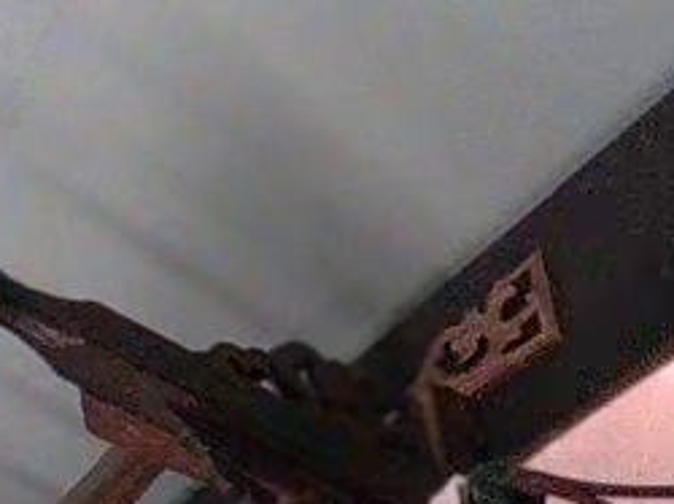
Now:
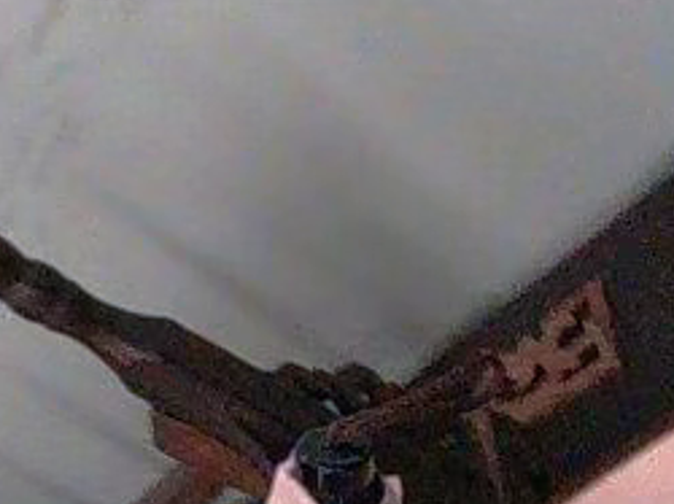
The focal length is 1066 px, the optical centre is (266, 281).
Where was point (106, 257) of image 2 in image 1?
[50, 240]
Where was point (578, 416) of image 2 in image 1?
[520, 387]
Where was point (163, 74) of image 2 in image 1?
[96, 54]
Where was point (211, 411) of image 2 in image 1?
[141, 394]
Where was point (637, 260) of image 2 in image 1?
[577, 230]
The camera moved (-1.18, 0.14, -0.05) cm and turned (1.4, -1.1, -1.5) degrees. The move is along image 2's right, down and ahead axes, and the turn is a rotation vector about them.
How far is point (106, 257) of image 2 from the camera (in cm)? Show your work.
Match in image 1: (50, 240)
Lens distortion: small
Without the rotation = (50, 240) rotated by (-1.4, 1.1, 1.5) degrees = (72, 261)
Parallax in x = 72 - 106 = -34 px
Pixels from centre = 72 - 266 = -194 px
Depth = (focal length · move right - pixels from centre · move ahead) / parallax = (1066 · (-1.18) - (-194) · (-0.05)) / (-34) = (-1257.88 - 9.7) / (-34) = -1267.58 / (-34) = 37.3 cm
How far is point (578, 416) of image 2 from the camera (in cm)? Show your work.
Match in image 1: (520, 387)
Lens distortion: small
Without the rotation = (520, 387) rotated by (-1.4, 1.1, 1.5) degrees = (539, 421)
Parallax in x = 539 - 578 = -39 px
Pixels from centre = 539 - 266 = 273 px
Depth = (focal length · move right - pixels from centre · move ahead) / parallax = (1066 · (-1.18) - 273 · (-0.05)) / (-39) = (-1257.88 - (-13.65)) / (-39) = -1244.23 / (-39) = 31.9 cm
